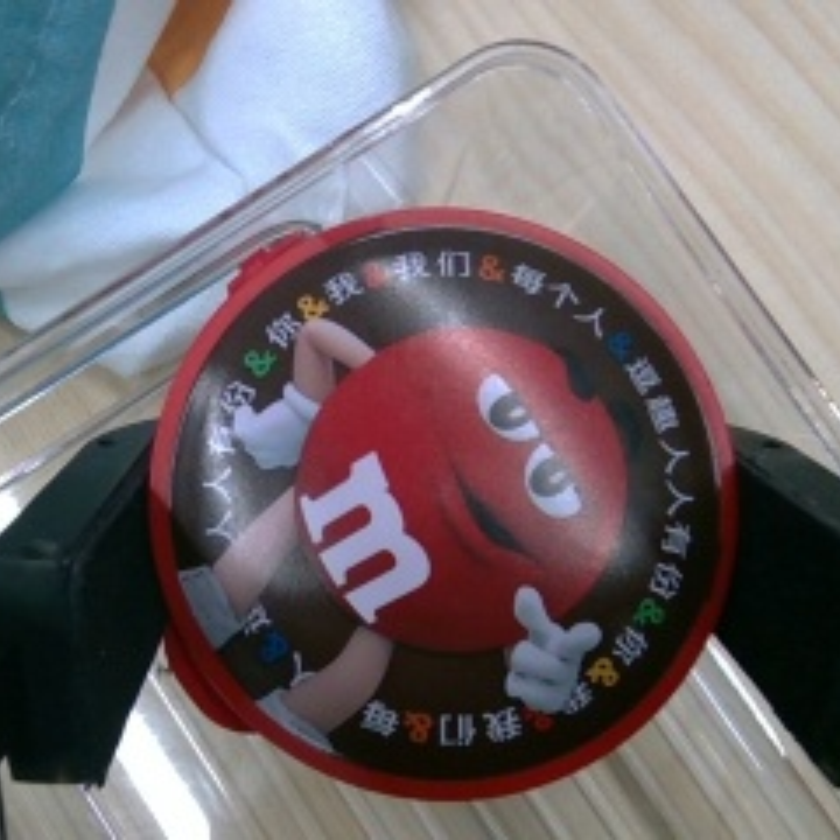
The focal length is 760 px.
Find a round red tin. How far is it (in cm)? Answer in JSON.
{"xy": [442, 502], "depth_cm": 7.4}
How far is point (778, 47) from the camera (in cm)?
17.9
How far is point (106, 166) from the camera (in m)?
0.148
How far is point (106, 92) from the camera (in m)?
0.144
